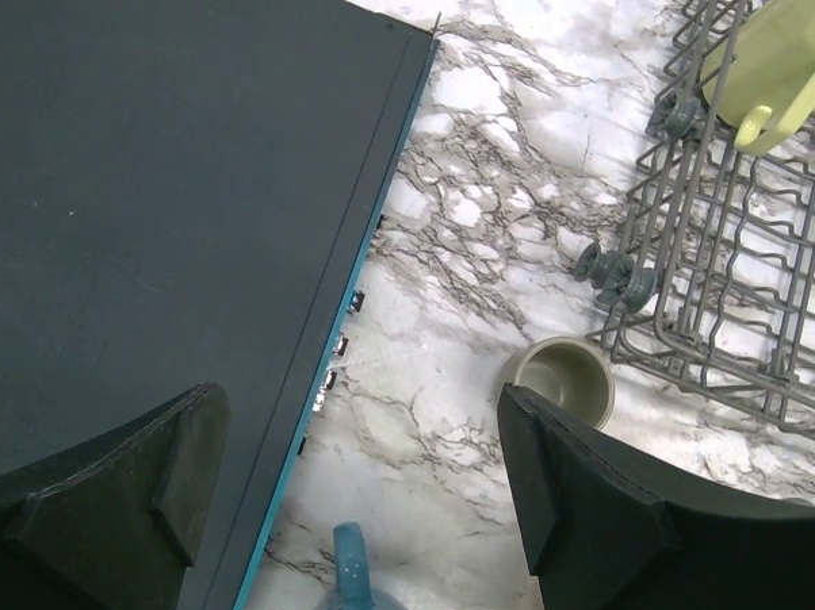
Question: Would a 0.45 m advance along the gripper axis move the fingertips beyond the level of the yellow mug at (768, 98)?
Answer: Yep

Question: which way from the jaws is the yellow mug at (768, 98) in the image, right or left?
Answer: right

